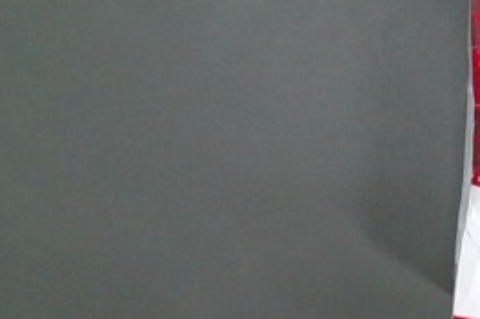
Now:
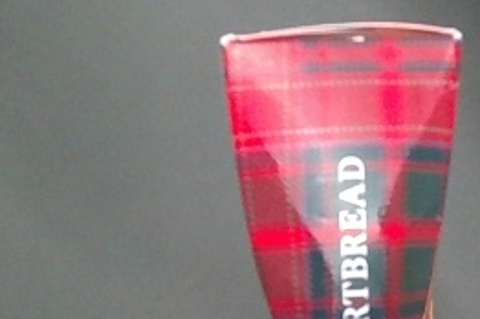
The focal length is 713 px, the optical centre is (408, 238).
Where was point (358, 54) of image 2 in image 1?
moved
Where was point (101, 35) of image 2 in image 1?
out of view
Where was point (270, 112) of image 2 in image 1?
moved
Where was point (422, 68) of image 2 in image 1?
moved
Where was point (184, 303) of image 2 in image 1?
[153, 232]
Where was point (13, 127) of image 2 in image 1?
out of view
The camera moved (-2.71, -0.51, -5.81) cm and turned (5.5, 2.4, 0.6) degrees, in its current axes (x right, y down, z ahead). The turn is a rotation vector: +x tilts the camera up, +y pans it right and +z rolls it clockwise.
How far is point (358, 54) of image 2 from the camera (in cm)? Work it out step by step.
In image 1: it moved, so can't triangulate
Depth ≈ 11.6 cm
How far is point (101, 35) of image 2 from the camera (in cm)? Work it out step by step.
In image 1: out of view, so can't triangulate
Depth ≈ 52.9 cm
